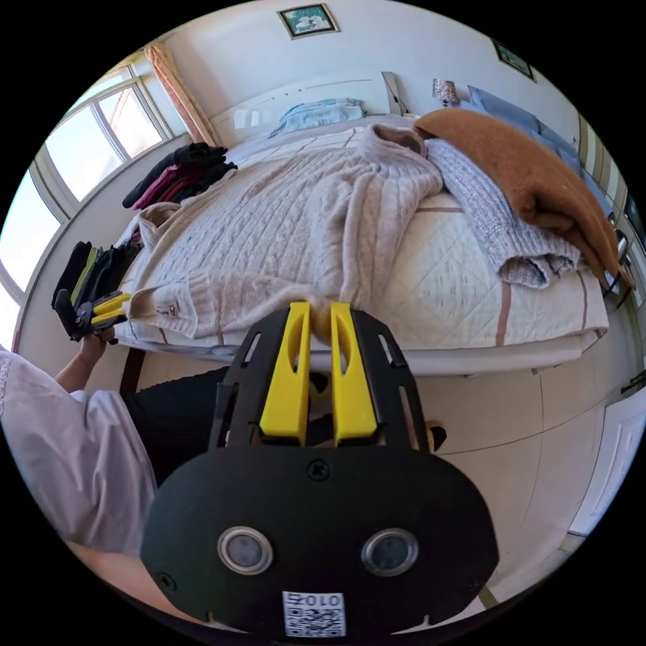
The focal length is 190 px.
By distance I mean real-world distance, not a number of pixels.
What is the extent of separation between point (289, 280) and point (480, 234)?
0.21 meters

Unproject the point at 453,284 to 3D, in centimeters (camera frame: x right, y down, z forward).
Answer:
(12.9, -4.5, 16.0)

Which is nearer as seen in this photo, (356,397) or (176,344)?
(356,397)

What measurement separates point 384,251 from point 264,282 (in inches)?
5.00

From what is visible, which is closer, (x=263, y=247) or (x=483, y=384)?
(x=263, y=247)

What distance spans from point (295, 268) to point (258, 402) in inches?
6.04

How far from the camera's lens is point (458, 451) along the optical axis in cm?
50.1

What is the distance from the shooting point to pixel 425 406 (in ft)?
1.97

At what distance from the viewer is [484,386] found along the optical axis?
56.3 centimetres

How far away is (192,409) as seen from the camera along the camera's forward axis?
225 mm

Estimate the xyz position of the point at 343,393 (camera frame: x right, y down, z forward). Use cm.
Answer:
(0.8, 2.5, 7.1)

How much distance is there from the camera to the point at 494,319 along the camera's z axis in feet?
0.51

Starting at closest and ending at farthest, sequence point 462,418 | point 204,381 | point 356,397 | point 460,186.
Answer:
point 356,397
point 460,186
point 204,381
point 462,418

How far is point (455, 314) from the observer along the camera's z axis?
0.547 ft

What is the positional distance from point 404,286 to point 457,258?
2.79 inches

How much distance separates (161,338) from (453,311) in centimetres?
48.6

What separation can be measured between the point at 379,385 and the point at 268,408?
4.5 cm

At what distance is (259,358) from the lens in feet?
0.27

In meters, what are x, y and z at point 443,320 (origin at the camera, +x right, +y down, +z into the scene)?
(0.124, -0.009, 0.172)

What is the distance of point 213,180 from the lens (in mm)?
452

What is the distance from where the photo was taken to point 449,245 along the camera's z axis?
6.63 inches

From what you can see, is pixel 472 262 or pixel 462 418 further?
pixel 462 418

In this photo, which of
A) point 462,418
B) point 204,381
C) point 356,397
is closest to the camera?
point 356,397
